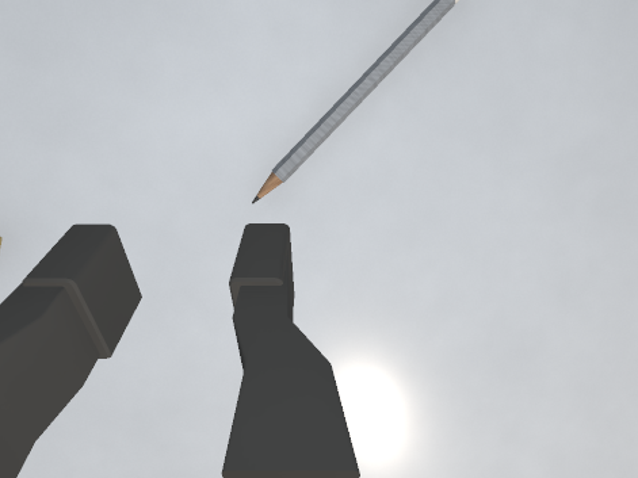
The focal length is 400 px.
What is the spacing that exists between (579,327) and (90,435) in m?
0.25

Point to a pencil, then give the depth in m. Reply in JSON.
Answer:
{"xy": [358, 92], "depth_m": 0.171}

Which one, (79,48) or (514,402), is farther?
(514,402)

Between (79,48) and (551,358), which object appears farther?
(551,358)

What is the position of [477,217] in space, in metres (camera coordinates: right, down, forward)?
(0.078, -0.011, 0.196)

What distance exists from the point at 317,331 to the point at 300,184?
0.235ft

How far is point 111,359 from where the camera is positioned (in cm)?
18.8

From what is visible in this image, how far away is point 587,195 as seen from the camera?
0.20 meters

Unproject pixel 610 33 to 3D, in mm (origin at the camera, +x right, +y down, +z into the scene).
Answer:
(136, -96, 187)

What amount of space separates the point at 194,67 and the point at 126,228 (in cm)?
7.5

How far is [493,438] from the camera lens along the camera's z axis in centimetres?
22.0

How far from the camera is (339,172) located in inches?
7.24

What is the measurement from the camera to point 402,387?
20.8cm

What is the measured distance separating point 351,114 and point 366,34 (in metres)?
0.03

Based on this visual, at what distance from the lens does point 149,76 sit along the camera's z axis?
16.8 centimetres

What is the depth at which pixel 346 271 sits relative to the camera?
193 mm

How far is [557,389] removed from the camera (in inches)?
8.64
